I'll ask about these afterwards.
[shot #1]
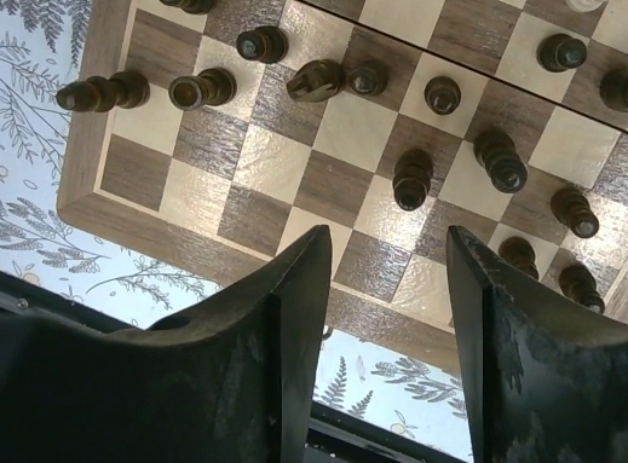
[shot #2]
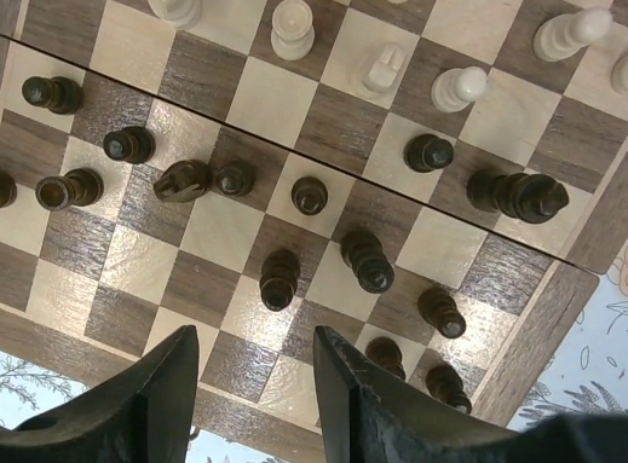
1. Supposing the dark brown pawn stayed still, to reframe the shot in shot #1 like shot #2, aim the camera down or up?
up
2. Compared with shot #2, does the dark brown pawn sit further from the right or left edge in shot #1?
left
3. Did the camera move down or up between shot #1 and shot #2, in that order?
up
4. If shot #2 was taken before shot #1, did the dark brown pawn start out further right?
no
